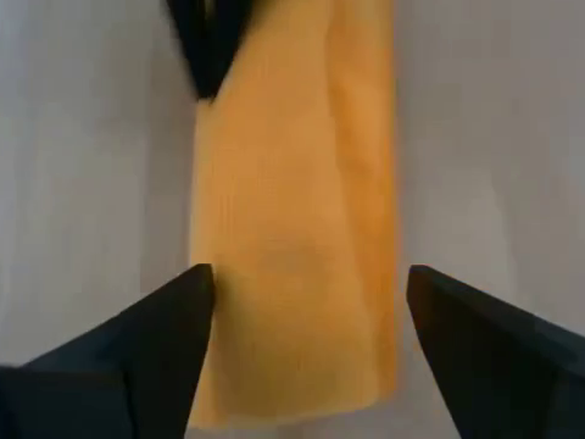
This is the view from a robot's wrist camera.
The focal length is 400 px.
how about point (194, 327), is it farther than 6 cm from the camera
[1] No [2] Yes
2
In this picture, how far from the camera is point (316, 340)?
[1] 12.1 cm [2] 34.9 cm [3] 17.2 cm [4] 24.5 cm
1
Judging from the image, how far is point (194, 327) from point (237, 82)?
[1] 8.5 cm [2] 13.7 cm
1
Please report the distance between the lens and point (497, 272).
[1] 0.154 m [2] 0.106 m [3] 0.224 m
1
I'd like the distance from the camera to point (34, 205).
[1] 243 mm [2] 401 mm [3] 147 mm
3
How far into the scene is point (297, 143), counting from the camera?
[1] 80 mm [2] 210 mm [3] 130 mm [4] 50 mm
3
